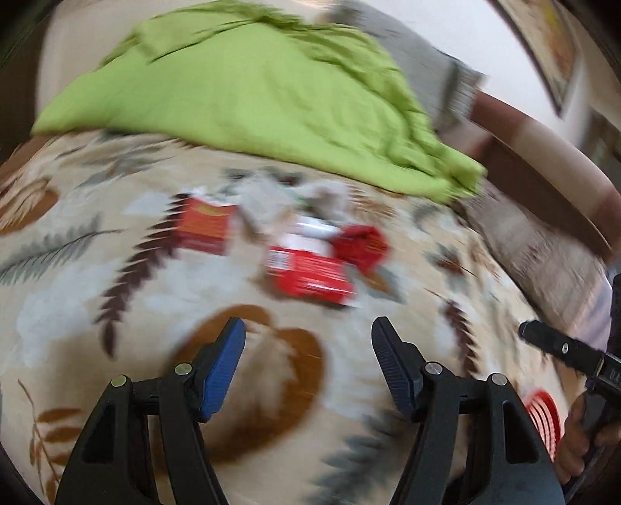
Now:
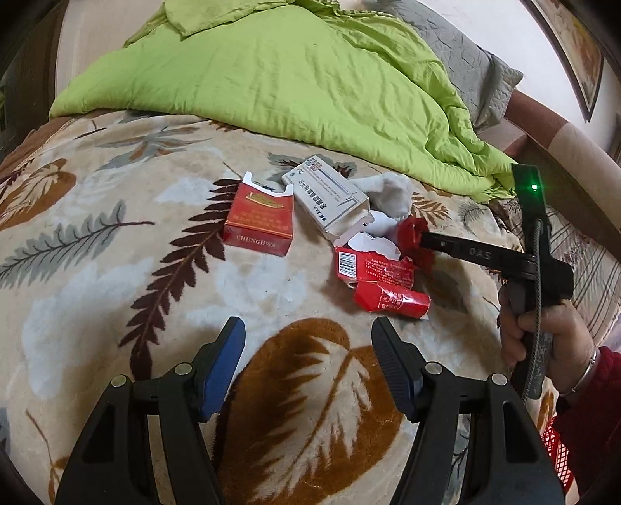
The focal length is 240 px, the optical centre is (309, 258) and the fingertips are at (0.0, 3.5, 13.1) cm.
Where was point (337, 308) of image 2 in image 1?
[266, 296]
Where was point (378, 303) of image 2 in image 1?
[304, 292]
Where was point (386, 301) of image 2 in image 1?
[311, 289]
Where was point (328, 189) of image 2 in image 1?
[270, 198]
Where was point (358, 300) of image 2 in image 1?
[286, 290]
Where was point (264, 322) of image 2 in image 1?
[204, 307]
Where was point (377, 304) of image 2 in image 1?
[303, 292]
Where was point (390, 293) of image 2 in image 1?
[316, 283]
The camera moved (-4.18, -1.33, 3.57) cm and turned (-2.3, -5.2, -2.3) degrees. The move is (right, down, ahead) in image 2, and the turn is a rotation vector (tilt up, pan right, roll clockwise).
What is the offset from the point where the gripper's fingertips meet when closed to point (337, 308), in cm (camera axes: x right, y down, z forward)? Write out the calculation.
Same point in image 1: (266, 296)
Lens distortion: small
Corrected for the turn = (266, 296) rotated by (2.3, 5.2, 2.3) degrees = (287, 284)
Parallax in x = 287 - 337 = -50 px
Pixels from centre = 287 - 309 = -22 px
Depth = (focal length · move right - pixels from centre · move ahead) / parallax = (240 · (-4.18) - (-22) · 3.57) / (-50) = (-1003.2 - (-78.54)) / (-50) = -924.66 / (-50) = 18.5 cm
Right of the camera = (x - centre x) · depth / focal length = (337 - 309) · 18.5 / 240 = 2.2 cm
Down from the camera = (y - centre y) · depth / focal length = (308 - 258) · 18.5 / 240 = 3.9 cm
From the fingertips = (right, down, depth) - fingertips = (2.2, 3.9, 18.5) - (0.0, 3.5, 13.1) = (2.2, 0.4, 5.4) cm
Would the fingertips close on that exact spot? no
